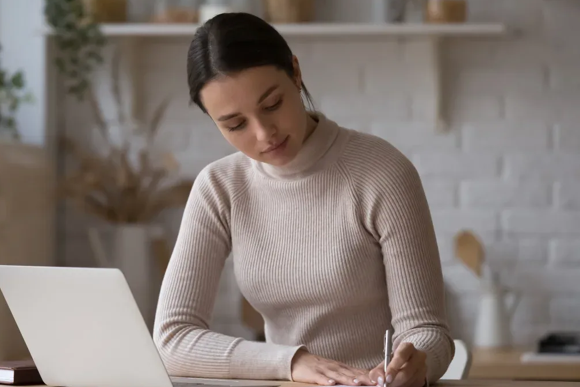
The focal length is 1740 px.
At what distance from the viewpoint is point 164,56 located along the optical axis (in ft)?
17.5

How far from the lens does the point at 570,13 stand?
5096 mm

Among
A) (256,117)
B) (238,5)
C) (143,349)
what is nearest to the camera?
(143,349)

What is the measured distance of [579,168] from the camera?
5.10 m

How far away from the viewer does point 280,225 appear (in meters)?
3.06

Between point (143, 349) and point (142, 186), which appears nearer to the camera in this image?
point (143, 349)

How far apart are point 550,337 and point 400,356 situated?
7.82ft

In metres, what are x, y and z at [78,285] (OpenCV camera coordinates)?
(-0.27, 0.12, 2.25)

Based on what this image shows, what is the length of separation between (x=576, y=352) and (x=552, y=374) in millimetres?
137

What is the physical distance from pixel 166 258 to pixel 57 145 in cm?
51

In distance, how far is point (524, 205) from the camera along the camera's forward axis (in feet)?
16.8

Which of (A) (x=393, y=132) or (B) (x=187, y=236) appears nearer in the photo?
(B) (x=187, y=236)

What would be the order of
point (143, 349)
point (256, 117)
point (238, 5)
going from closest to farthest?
point (143, 349) < point (256, 117) < point (238, 5)

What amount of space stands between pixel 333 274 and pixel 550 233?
7.49 ft

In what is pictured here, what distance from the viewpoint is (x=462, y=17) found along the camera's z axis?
495 cm

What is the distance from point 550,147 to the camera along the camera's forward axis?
5.11 metres

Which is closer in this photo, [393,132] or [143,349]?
[143,349]

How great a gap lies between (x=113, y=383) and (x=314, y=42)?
302 cm

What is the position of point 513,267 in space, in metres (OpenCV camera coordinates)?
(0.66, 0.22, 5.14)

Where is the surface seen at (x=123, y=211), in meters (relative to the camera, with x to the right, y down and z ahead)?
(-0.50, 0.05, 5.24)

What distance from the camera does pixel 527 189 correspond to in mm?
5120

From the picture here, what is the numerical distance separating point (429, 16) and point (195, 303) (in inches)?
87.0

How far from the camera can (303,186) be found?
306 cm
